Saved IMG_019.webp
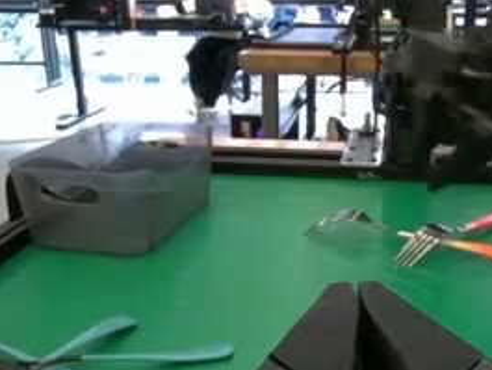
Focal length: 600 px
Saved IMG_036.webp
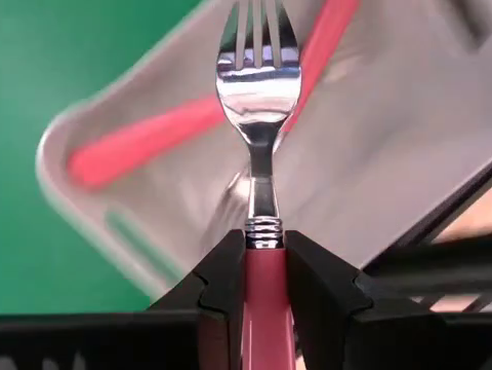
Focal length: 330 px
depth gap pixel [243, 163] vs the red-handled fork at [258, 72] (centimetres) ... 11
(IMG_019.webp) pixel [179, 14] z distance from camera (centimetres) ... 399
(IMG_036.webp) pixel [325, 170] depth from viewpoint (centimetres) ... 23
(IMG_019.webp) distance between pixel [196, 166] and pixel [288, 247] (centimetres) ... 14
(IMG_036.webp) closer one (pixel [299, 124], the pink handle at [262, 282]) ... pink handle at [262, 282]
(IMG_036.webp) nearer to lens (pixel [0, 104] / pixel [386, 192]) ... pixel [0, 104]
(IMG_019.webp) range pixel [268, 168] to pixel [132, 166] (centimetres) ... 17
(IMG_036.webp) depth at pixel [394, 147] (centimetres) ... 23
